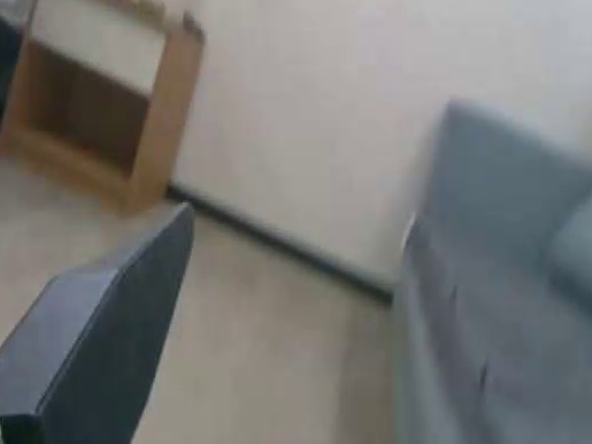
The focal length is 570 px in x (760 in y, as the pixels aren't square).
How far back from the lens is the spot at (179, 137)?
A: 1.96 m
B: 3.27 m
A: 1.96 m
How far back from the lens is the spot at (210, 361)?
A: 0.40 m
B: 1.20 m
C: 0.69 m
B: 1.20 m
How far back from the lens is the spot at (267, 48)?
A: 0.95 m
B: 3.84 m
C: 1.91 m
C: 1.91 m
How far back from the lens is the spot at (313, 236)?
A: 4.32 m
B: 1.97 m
B: 1.97 m
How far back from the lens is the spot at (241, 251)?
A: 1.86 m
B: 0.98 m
A: 1.86 m
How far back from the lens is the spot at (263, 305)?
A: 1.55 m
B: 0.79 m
A: 1.55 m
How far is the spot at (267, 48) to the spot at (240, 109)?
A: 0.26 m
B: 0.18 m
B: 0.18 m
